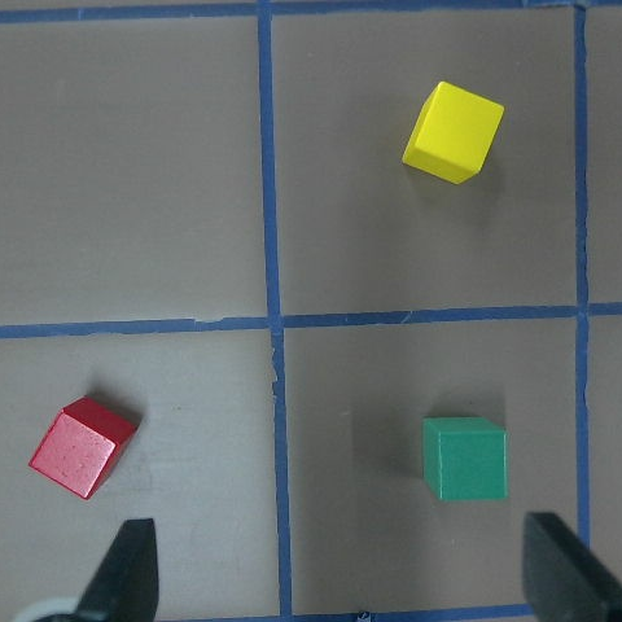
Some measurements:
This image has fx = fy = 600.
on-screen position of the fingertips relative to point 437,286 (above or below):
Below
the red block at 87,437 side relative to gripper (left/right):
Left
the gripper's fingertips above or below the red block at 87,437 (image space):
Below
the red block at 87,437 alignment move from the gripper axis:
155 mm to the left, then 59 mm down
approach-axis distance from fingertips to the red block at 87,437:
261 mm
